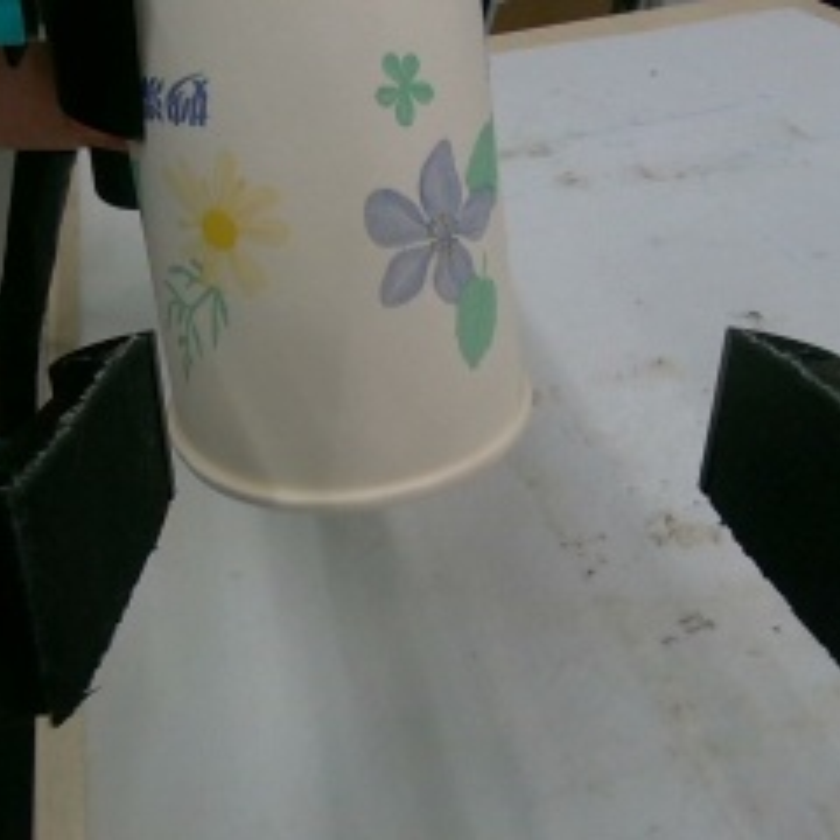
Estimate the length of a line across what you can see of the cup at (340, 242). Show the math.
Physical size ≈ 5.5 cm
Opposite edges: (152, 266), (506, 222)
Apparent size = √((506 - 152)² + (266 - 222)²) = 357 px
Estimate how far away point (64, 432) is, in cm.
7.9
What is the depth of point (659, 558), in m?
0.221
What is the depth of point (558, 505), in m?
0.237
